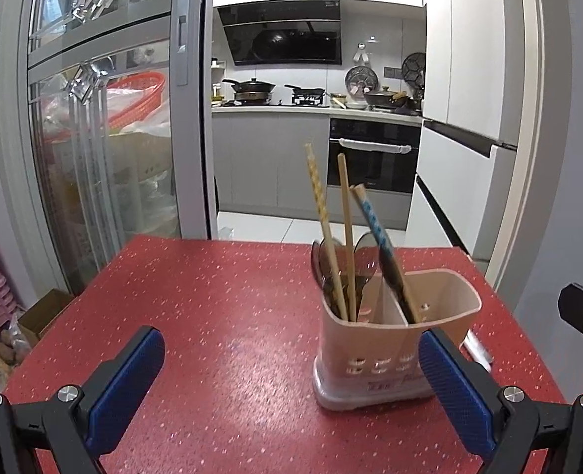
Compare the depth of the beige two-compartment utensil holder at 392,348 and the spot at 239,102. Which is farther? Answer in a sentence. In this photo, of the beige two-compartment utensil holder at 392,348 and the spot at 239,102, the more distant one is the spot at 239,102.
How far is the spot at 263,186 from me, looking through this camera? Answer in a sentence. The camera sees the spot at 263,186 at a depth of 2.111 m.
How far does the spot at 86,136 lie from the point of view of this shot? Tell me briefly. The depth at the spot at 86,136 is 0.641 m.
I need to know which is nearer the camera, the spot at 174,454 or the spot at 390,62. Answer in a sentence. Out of the spot at 174,454 and the spot at 390,62, closest to the camera is the spot at 174,454.
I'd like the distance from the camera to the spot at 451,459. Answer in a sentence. From the viewpoint of this photo, the spot at 451,459 is 0.217 m away.
